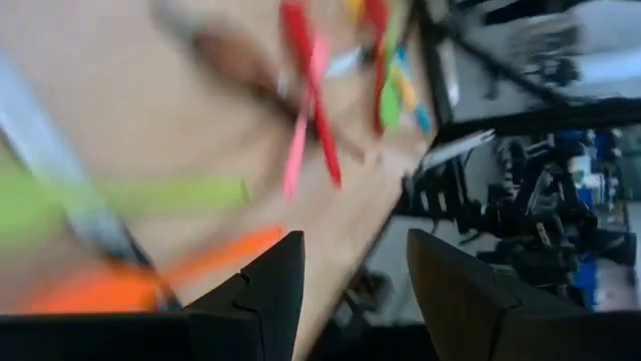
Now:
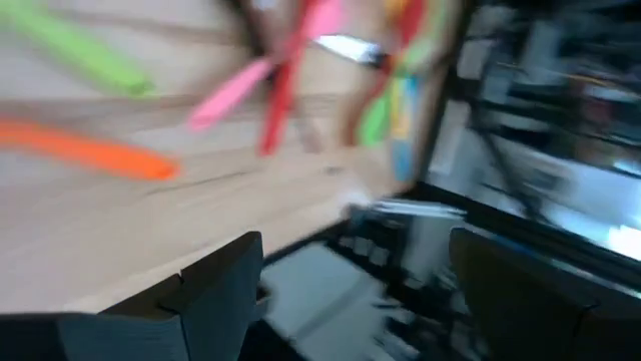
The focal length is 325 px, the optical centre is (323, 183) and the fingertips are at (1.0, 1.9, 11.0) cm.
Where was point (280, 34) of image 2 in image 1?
[300, 94]
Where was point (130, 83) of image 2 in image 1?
[239, 195]
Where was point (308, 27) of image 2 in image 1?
[313, 74]
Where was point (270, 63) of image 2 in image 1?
[305, 120]
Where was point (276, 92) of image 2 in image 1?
[320, 136]
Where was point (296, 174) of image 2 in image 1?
[357, 178]
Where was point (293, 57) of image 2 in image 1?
[319, 105]
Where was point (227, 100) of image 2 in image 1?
[295, 166]
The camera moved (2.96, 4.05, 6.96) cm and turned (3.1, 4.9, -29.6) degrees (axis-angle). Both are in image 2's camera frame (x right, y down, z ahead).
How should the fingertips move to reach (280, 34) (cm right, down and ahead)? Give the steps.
Same point in image 1: (300, 94)
Lens distortion: small
With the camera's turn undone = (300, 94) rotated by (-3.1, -4.9, 29.6) degrees = (316, 105)
Parallax in y = 105 - 34 = 71 px
Pixels from centre = 105 - 183 = -78 px
Depth = (focal length · move down - pixels from centre · move ahead) / parallax = (325 · 4.05 - (-78) · 6.96) / 71 = (1316.25 - (-542.88)) / 71 = 1859.13 / 71 = 26.2 cm
Right of the camera = (x - centre x) · depth / focal length = (280 - 323) · 26.2 / 325 = -3.5 cm
Down from the camera = (y - centre y) · depth / focal length = (34 - 183) · 26.2 / 325 = -12.0 cm
Offset = (right, down, depth) - fingertips = (-3.5, -12.0, 26.2) - (1.0, 1.9, 11.0) = (-4.5, -13.9, 15.2) cm
Is that point where the fingertips would close? no
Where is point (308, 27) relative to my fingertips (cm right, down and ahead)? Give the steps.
Same point in image 1: (313, 74)
Lens distortion: small
With the camera's turn undone = (313, 74) rotated by (-3.1, -4.9, 29.6) degrees = (337, 95)
Parallax in y = 95 - 27 = 68 px
Pixels from centre = 95 - 183 = -88 px
Depth = (focal length · move down - pixels from centre · move ahead) / parallax = (325 · 4.05 - (-88) · 6.96) / 68 = (1316.25 - (-612.48)) / 68 = 1928.73 / 68 = 28.4 cm
Right of the camera = (x - centre x) · depth / focal length = (308 - 323) · 28.4 / 325 = -1.3 cm
Down from the camera = (y - centre y) · depth / focal length = (27 - 183) · 28.4 / 325 = -13.6 cm
Offset = (right, down, depth) - fingertips = (-1.3, -13.6, 28.4) - (1.0, 1.9, 11.0) = (-2.3, -15.5, 17.4) cm
Is that point where the fingertips would close? no
